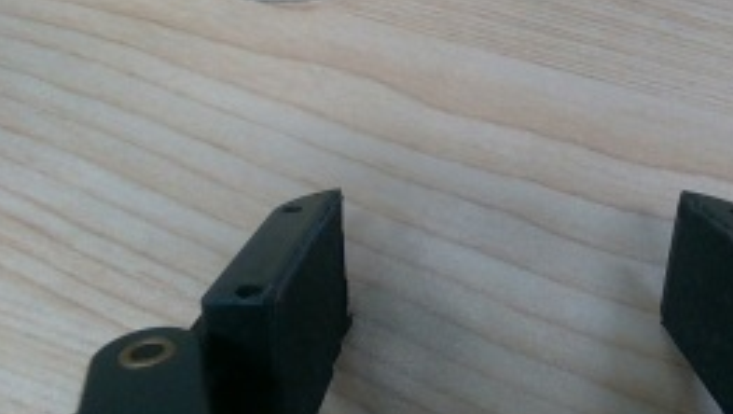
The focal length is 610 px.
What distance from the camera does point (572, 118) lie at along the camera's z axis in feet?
0.41

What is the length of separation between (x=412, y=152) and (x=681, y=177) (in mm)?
55

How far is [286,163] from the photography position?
0.424 ft

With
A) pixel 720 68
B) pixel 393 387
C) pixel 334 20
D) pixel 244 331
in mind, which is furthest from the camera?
pixel 334 20

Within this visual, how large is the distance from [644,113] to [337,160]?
2.62 inches

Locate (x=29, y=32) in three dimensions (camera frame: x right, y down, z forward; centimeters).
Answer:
(-8.1, -4.2, 15.9)

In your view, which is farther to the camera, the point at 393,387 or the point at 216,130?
the point at 216,130

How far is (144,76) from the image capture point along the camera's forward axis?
147mm

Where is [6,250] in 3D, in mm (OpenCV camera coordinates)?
(-69, 8, 127)

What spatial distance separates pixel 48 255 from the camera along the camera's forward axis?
0.13 m

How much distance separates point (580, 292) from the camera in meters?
0.11

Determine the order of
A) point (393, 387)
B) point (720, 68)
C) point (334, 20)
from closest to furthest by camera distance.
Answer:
point (393, 387)
point (720, 68)
point (334, 20)

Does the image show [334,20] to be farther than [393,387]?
Yes

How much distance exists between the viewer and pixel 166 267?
121 millimetres

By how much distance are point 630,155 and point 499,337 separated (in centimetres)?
4.8

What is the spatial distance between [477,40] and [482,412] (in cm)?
8.4

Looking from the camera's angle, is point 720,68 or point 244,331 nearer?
point 244,331

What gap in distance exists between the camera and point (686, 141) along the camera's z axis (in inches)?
4.71

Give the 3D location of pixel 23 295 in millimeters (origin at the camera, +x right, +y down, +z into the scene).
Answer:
(-63, 16, 122)

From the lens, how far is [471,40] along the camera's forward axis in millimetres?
140

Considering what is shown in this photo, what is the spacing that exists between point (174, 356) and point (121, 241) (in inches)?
2.58

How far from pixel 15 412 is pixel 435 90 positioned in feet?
0.32

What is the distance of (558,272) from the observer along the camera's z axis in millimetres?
109
